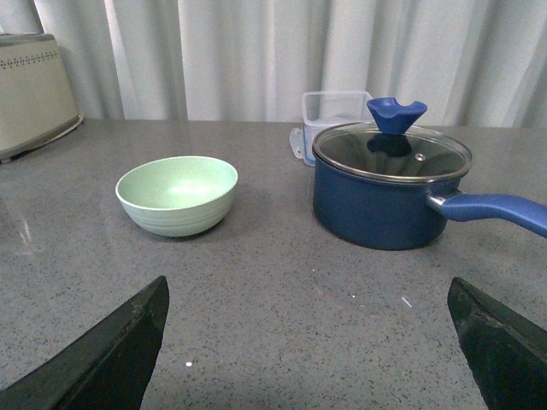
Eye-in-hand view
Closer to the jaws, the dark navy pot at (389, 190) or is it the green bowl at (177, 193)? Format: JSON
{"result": "dark navy pot"}
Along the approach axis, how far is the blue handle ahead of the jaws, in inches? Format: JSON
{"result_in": 6.2}
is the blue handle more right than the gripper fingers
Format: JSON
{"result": true}
